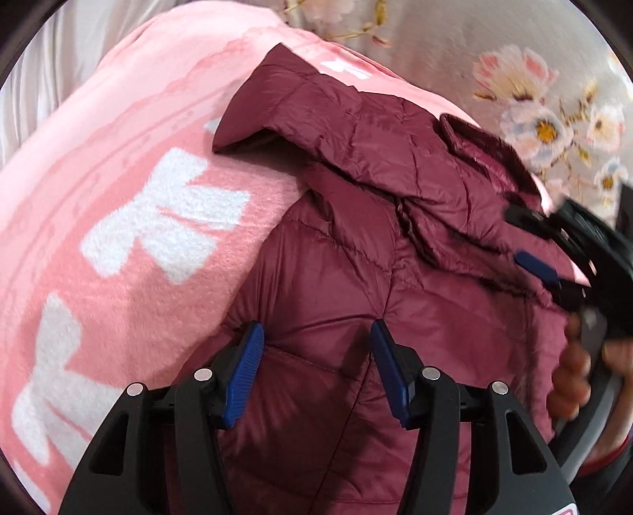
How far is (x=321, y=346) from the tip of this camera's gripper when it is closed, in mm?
21

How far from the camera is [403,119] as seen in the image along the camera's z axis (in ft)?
0.924

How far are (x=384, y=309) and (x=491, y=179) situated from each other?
33.8cm

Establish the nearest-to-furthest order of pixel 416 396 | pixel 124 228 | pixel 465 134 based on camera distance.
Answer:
pixel 416 396 → pixel 124 228 → pixel 465 134

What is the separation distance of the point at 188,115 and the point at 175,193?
0.112m

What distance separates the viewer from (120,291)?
0.101 m

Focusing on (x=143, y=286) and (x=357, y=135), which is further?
(x=357, y=135)

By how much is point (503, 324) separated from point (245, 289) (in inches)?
7.71

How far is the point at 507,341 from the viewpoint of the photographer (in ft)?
0.487

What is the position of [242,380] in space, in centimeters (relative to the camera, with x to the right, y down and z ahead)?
(-2.7, 4.2, 8.0)

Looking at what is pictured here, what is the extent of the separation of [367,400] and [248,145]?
0.617ft

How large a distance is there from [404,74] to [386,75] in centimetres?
4.8

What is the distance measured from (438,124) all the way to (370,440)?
0.410m

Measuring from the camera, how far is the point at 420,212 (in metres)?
0.175

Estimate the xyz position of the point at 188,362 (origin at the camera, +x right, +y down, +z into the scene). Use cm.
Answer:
(-5.8, 4.3, 9.3)

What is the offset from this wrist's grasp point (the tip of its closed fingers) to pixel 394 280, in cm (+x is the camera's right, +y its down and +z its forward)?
(4.7, -2.6, 1.3)

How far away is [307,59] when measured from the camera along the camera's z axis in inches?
12.32

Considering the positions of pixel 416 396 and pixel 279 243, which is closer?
pixel 416 396

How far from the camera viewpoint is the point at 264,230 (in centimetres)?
14.6

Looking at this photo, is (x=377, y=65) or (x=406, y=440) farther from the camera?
(x=377, y=65)

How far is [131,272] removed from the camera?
107mm

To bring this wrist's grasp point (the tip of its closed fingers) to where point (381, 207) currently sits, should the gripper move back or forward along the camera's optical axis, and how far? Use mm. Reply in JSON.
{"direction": "forward", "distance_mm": 36}

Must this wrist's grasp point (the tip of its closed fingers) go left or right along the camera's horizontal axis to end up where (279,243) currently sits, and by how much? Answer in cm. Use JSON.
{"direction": "left", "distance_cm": 1.9}

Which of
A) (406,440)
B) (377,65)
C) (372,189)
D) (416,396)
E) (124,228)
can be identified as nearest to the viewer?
(416,396)

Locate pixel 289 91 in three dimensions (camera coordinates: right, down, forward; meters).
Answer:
(-0.022, -0.138, 0.157)

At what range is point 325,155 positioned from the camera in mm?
157

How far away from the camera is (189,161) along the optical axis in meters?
0.155
